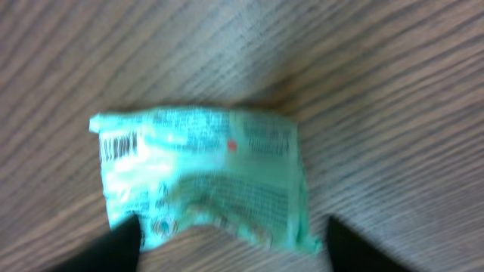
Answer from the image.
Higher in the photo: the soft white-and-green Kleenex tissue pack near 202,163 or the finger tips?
The soft white-and-green Kleenex tissue pack near 202,163
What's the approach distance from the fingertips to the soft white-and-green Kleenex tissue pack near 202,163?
About 4.7cm
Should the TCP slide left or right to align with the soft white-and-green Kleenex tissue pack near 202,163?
Left
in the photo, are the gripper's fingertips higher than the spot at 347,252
Yes
